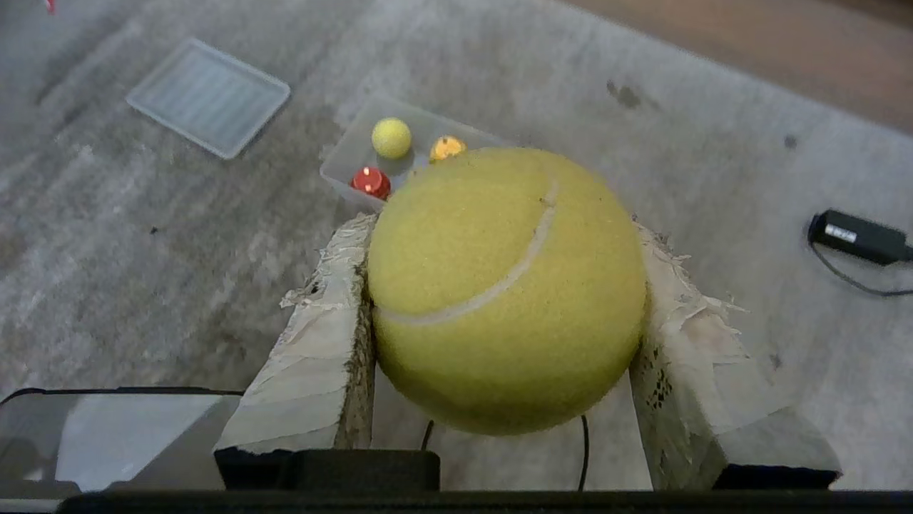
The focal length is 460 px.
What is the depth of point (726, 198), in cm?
75.4
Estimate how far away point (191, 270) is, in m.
0.752
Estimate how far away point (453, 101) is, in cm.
84.9
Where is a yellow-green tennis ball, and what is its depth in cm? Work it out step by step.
Pixel: (391, 136)
Edges: (371, 138), (411, 138)
Size in the image = 411 - 371 = 40 px
Actual size ~ 6.6 cm
Distance = focal length * actual size / size in the image = 460 * 6.6 / 40 = 75.9 cm
